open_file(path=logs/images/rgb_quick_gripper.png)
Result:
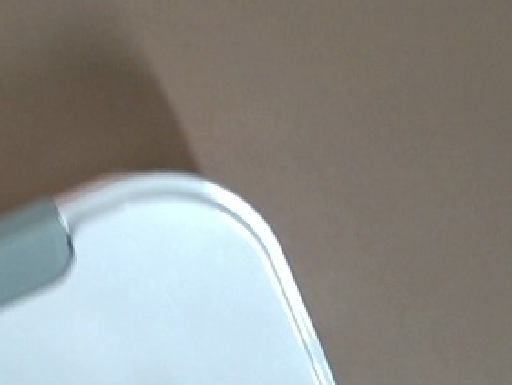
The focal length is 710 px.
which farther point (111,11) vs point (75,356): Point (111,11).
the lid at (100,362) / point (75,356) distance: 1.2 cm.
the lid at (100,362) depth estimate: 31.9 cm.
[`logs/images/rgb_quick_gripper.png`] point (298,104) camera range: 46.6 cm.
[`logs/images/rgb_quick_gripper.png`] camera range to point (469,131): 49.7 cm.
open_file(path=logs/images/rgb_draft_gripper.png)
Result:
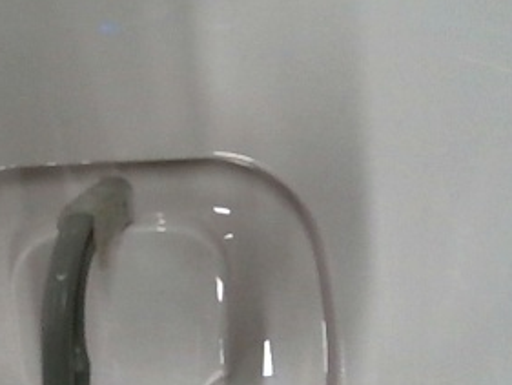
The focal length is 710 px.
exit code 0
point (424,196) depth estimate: 16.4 cm.
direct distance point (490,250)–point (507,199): 1.2 cm.
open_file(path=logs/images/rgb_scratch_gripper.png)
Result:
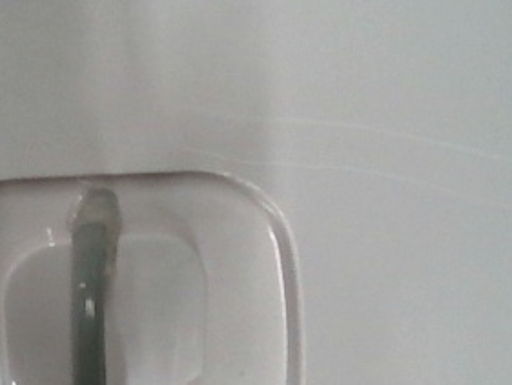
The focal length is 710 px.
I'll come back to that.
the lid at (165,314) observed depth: 16.2 cm.
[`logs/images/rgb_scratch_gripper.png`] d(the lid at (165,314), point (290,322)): 3.2 cm.
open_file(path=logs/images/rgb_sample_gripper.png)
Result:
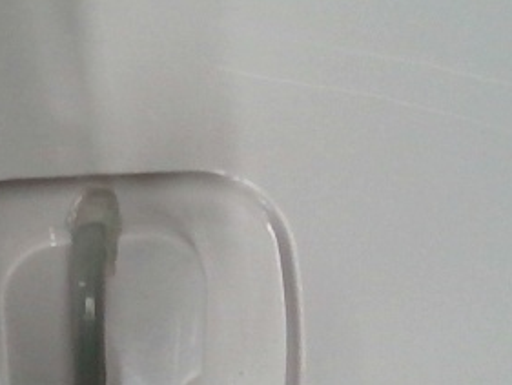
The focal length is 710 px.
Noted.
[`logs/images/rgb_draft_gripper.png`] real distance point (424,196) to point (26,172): 8.9 cm.
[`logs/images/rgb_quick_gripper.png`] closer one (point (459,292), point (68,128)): Point (68,128).
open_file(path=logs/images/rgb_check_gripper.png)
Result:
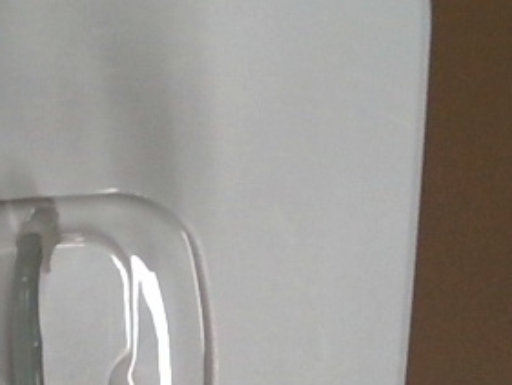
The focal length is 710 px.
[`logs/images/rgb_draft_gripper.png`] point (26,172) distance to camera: 15.4 cm.
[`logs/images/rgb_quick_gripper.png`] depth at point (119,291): 31.3 cm.
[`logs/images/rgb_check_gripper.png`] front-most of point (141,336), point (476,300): Point (141,336).
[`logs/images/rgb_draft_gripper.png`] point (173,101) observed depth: 15.3 cm.
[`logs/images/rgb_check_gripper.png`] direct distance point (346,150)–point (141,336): 8.2 cm.
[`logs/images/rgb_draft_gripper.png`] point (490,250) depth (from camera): 16.9 cm.
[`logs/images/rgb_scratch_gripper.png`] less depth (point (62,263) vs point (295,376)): Point (62,263).
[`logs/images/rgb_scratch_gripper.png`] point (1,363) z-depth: 15.4 cm.
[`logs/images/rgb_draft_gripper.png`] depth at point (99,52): 14.9 cm.
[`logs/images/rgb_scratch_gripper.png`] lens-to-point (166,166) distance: 16.5 cm.
